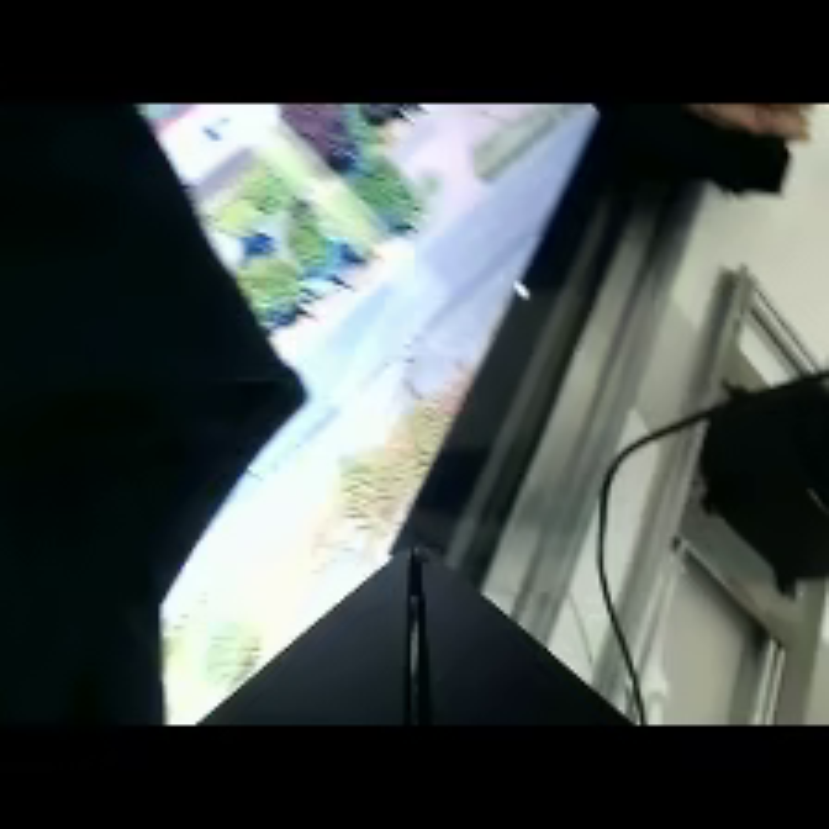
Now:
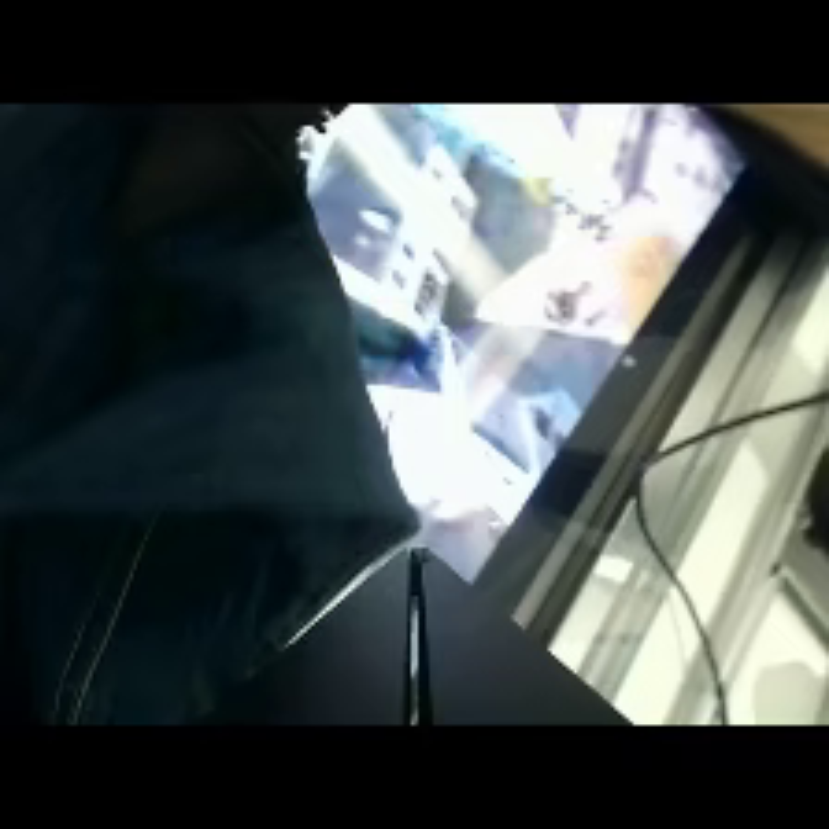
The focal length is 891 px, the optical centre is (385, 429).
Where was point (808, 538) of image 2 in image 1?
[705, 507]
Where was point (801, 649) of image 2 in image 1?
[707, 615]
